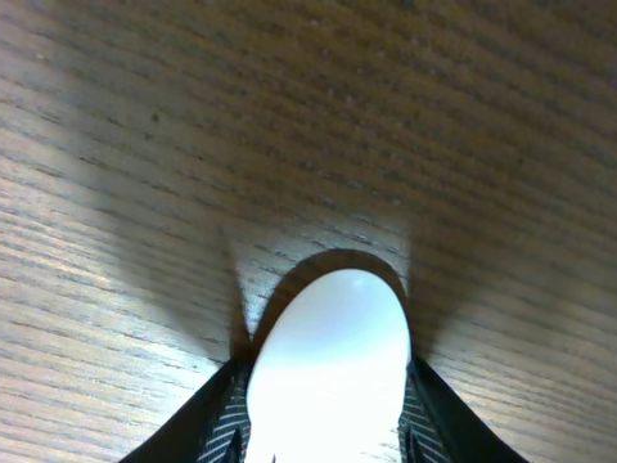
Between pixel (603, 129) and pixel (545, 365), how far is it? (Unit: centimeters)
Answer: 5.4 centimeters or so.
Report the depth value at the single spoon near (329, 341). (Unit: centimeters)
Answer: Its depth is about 8.3 centimeters.
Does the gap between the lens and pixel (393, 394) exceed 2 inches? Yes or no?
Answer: yes
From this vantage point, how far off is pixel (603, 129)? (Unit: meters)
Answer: Around 0.068 meters.
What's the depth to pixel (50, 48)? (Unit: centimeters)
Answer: Maybe 6.5 centimeters.
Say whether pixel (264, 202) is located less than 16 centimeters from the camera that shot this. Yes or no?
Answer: yes
